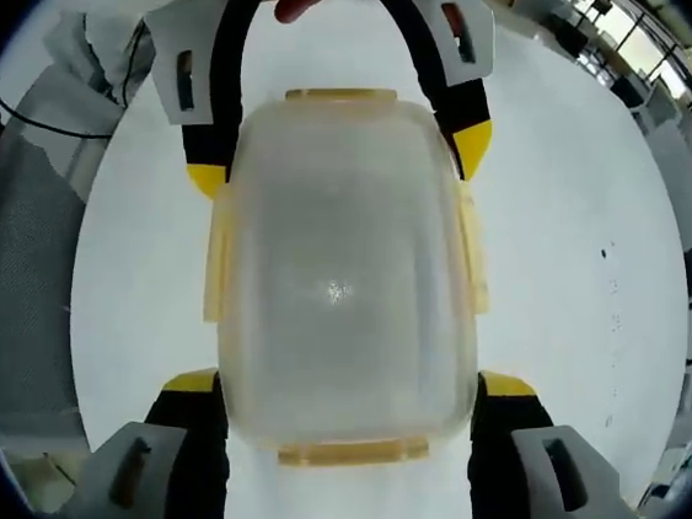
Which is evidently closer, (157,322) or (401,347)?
(401,347)

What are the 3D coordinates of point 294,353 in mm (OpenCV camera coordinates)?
(-25, 46, 120)

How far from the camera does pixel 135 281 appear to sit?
6.51 inches

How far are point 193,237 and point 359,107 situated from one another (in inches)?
5.92

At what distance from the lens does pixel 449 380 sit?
11.4 centimetres

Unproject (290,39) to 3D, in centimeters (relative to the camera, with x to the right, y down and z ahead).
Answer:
(-7.0, -28.0, 24.0)

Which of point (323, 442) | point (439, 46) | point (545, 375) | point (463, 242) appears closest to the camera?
point (439, 46)

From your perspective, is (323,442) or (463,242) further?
(463,242)

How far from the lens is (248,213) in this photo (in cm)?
13.2

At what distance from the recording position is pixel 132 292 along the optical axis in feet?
0.54

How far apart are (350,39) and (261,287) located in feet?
1.03

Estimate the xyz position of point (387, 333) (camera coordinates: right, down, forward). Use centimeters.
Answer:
(2.0, 3.6, 12.3)

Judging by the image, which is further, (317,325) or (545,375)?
(545,375)

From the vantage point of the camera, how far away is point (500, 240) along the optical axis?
18.3cm

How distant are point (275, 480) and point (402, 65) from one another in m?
0.41

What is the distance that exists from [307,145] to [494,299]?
16.7cm

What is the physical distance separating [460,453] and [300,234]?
0.636 feet

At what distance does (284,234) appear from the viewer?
13.3 cm

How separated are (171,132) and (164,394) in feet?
0.82

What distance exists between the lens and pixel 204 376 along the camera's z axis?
0.09m

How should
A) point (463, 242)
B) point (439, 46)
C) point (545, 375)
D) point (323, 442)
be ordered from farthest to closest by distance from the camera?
point (545, 375), point (463, 242), point (323, 442), point (439, 46)

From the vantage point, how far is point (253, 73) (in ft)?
0.72

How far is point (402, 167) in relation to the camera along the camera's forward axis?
0.473 feet
